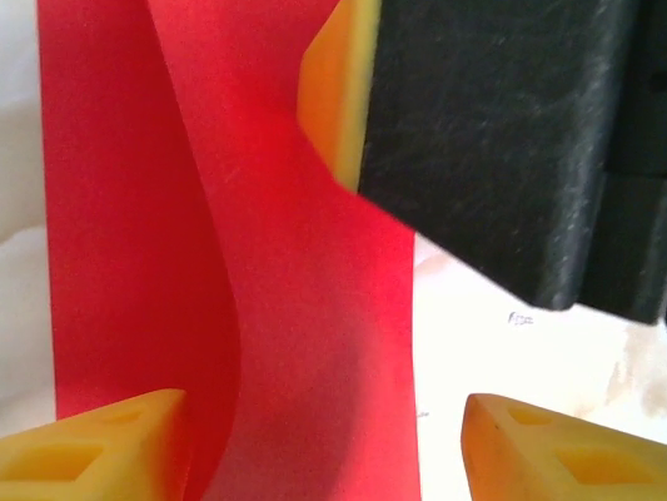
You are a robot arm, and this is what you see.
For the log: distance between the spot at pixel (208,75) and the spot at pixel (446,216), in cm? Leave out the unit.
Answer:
7.2
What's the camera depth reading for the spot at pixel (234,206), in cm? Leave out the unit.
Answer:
11.9
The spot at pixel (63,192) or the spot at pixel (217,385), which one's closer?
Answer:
spot at pixel (63,192)
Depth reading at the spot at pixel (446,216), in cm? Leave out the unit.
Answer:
6.5
